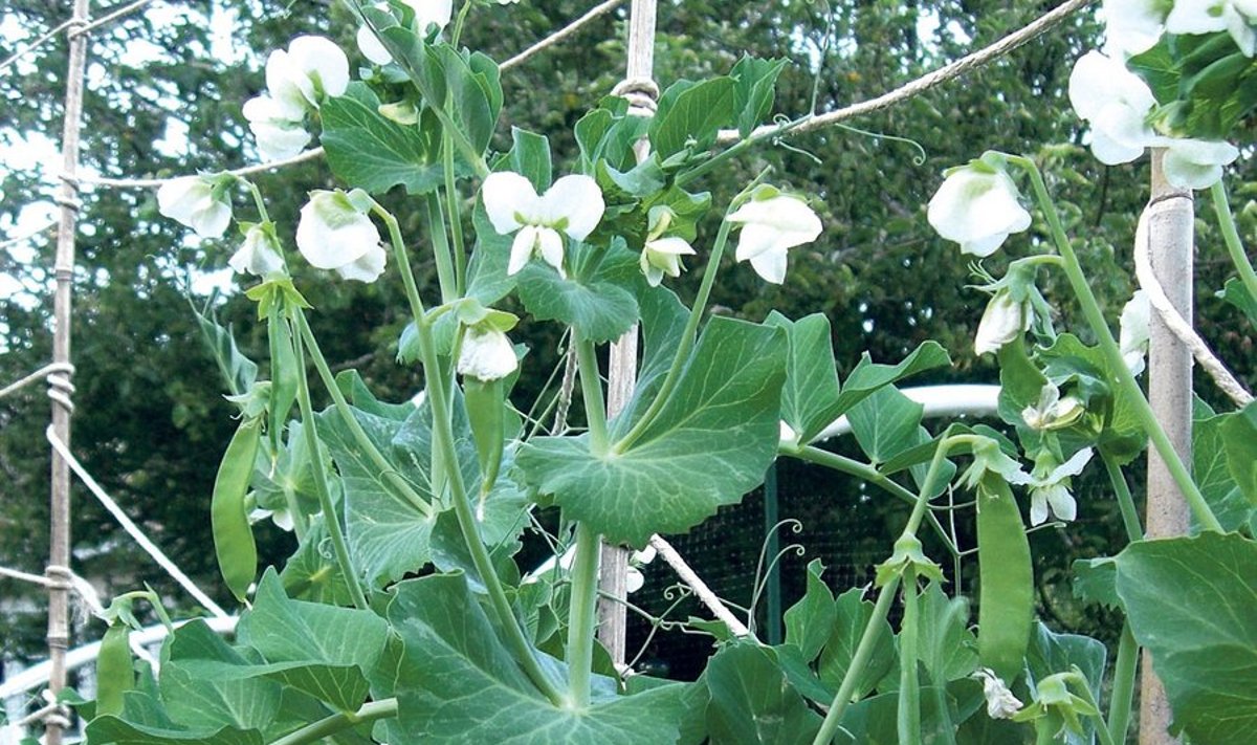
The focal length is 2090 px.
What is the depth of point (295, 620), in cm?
68.2
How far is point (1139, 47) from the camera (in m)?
0.571
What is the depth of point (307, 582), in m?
0.841
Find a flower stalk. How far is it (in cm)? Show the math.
Pixel: (1117, 351)
Opposite edges: (1014, 155), (1207, 529)
Size in pixels = √((1207 − 1014)² + (529 − 155)²) = 421 px
Actual size ≈ 12.5 cm
Depth = focal length × actual size / size in pixels = 2090 × 12.5 / 421 = 62.1 cm
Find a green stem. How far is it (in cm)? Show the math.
Pixel: (467, 519)
Opposite edges: (419, 314), (554, 703)
Size in pixels = √((554 − 419)² + (703 − 314)²) = 412 px
Actual size ≈ 12.6 cm
Depth = focal length × actual size / size in pixels = 2090 × 12.6 / 412 = 63.9 cm
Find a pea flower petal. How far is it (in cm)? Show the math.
Pixel: (541, 215)
Opposite edges: (485, 213), (601, 217)
Size in pixels = √((601 − 485)² + (217 − 213)²) = 116 px
Actual size ≈ 3.6 cm
Depth = focal length × actual size / size in pixels = 2090 × 3.6 / 116 = 64.9 cm
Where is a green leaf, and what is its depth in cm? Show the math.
Pixel: (675, 443)
Opposite edges: (567, 517), (784, 370)
Size in pixels = √((784 − 567)² + (517 − 370)²) = 262 px
Actual size ≈ 8.3 cm
Depth = focal length × actual size / size in pixels = 2090 × 8.3 / 262 = 66.2 cm
